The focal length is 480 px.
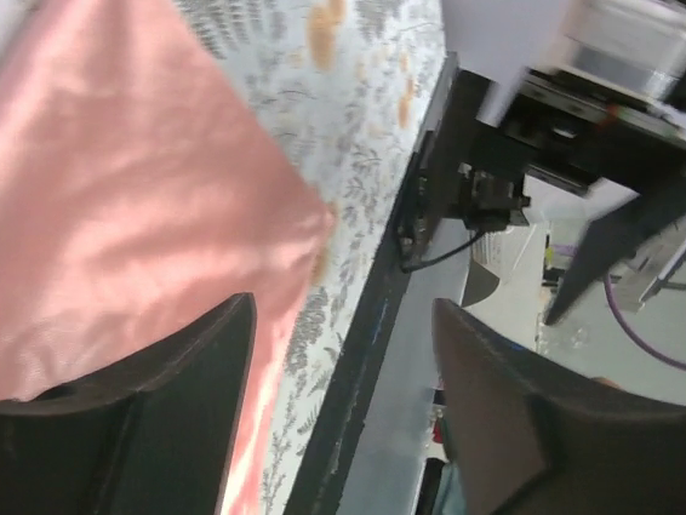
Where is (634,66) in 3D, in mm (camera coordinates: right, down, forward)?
(107, -70, 170)

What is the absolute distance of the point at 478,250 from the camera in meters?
1.22

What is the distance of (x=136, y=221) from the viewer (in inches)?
8.33

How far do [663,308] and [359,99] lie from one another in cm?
306.3

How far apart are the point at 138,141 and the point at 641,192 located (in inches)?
10.11

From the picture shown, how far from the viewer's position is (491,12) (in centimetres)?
69.4

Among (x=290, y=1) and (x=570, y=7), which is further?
(x=290, y=1)

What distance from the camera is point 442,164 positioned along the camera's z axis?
0.26m

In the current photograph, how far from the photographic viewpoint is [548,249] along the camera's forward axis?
2.90 meters

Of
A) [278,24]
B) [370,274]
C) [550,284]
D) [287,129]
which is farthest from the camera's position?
[550,284]

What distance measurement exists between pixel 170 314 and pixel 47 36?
0.424 ft

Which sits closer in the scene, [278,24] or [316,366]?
[278,24]

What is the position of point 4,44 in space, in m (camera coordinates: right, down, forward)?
(-0.112, -0.071, 0.155)

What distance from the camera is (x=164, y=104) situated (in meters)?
0.22

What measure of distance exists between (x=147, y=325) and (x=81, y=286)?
0.04 m

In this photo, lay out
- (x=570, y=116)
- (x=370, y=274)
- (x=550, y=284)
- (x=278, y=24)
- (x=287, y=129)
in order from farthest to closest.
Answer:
(x=550, y=284), (x=370, y=274), (x=287, y=129), (x=278, y=24), (x=570, y=116)

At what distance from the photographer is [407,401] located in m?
0.73

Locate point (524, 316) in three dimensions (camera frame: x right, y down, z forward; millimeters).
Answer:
(1045, 342, 2733)

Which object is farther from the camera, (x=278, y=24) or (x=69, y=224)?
(x=278, y=24)

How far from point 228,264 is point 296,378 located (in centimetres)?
13.9

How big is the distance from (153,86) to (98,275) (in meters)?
0.09

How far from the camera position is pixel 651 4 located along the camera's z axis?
0.16 m

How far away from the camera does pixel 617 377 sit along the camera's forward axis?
2.73 metres
